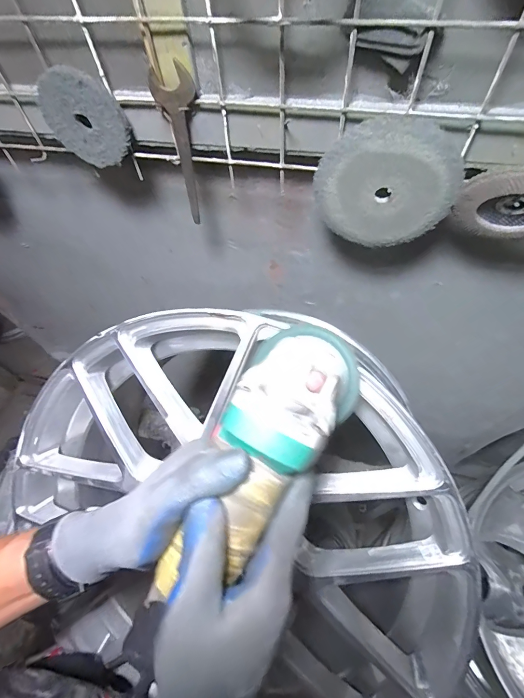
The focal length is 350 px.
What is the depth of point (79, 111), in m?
0.335
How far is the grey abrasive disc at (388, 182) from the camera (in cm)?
33.1
